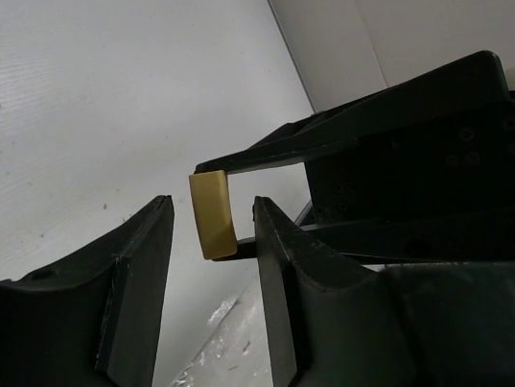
[request] wondering how long the small tan eraser block is
[reply] About 0.032 m
[request] gripper aperture needed for the small tan eraser block?
[reply] About 0.013 m
[request] depth from camera for the small tan eraser block
[reply] About 0.142 m
